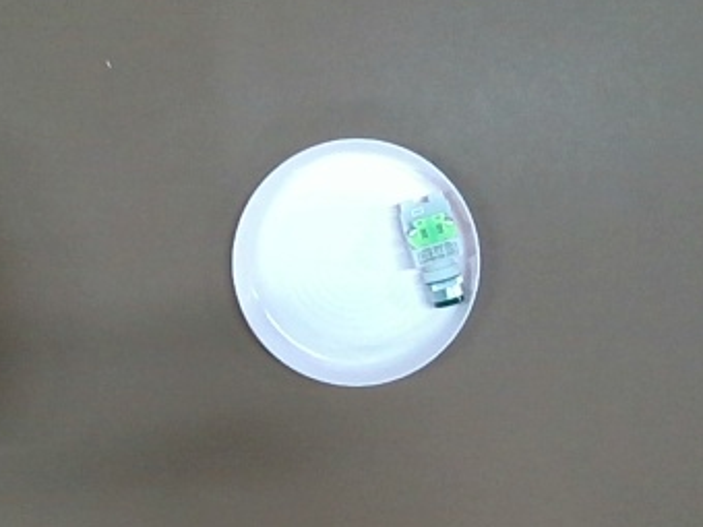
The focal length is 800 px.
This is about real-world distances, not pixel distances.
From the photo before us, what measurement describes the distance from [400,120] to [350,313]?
14.8 cm

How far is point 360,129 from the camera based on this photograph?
0.606 m

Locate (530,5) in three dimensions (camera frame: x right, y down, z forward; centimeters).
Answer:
(12.9, -18.5, 59.9)

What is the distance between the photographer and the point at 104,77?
1.976ft

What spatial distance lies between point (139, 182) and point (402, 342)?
0.764 ft

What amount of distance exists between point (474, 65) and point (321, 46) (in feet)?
0.369

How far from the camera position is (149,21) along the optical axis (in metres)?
0.599

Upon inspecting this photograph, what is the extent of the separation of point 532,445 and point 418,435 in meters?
0.091

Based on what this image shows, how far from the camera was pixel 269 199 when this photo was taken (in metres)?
0.601

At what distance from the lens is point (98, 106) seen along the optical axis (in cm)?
60.4

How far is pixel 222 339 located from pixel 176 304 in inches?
1.74

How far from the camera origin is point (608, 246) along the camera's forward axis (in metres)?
0.613

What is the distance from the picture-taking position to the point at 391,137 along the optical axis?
0.607 metres

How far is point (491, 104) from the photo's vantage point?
0.604m

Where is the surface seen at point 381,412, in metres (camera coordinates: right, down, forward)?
(0.023, 0.118, 0.624)

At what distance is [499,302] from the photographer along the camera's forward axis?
61.7 cm

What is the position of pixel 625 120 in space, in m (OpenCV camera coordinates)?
(0.202, -0.104, 0.606)

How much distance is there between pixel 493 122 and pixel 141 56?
26.3cm
